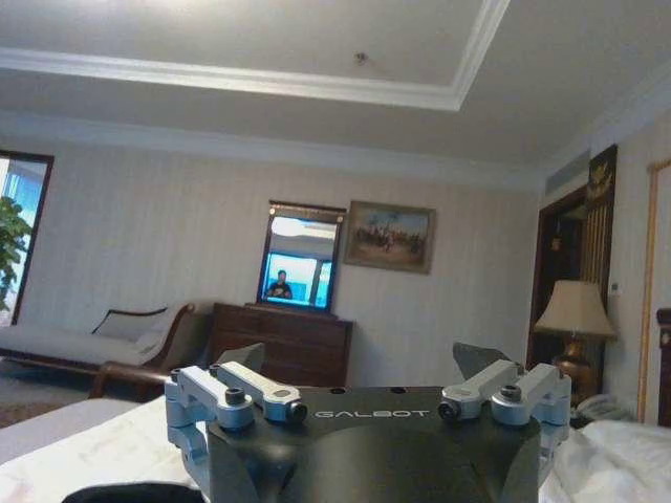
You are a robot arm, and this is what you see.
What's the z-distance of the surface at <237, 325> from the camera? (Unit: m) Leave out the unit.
3.34
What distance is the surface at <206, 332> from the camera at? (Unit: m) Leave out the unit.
3.61
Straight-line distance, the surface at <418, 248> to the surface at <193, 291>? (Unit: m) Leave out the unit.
2.15
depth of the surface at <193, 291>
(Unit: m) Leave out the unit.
3.90
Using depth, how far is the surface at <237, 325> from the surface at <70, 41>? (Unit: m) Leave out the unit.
2.41
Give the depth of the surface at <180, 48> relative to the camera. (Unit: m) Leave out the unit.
2.84
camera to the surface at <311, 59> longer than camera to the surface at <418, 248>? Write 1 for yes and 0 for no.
0
